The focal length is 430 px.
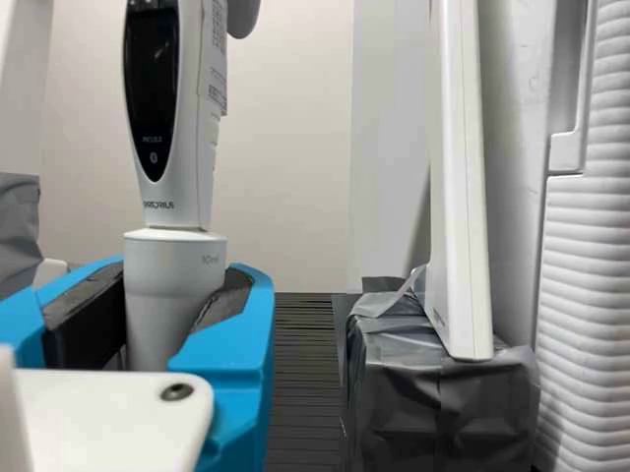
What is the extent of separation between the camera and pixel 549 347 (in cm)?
22.8

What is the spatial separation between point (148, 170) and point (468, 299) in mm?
160

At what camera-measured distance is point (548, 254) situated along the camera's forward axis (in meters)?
0.225

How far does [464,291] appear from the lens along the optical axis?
0.209 meters

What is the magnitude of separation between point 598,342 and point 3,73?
34.8 centimetres

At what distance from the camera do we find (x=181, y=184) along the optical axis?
111 mm

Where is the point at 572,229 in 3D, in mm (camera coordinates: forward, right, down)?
(211, 125, -4)

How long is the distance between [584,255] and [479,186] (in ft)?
0.189

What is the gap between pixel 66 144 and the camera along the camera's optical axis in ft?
3.184

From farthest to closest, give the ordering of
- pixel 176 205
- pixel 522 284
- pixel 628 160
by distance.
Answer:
pixel 522 284 → pixel 628 160 → pixel 176 205

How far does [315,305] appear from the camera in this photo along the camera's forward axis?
70.7cm

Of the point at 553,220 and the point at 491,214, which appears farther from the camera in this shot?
the point at 491,214

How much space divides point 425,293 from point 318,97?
2.254 ft

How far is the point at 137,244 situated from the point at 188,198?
17mm

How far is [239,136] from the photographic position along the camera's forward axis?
0.890 meters

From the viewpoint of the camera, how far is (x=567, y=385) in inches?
8.60

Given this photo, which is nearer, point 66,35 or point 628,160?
point 628,160

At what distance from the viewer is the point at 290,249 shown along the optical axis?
2.914ft

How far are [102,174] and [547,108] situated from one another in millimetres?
947

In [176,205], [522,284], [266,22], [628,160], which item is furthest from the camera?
[266,22]

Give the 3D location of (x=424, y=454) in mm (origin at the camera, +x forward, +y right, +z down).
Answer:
(219, 56, 110)

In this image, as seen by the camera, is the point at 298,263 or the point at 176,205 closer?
the point at 176,205

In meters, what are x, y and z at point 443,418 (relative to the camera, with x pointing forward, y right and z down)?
(0.215, 0.064, 0.090)
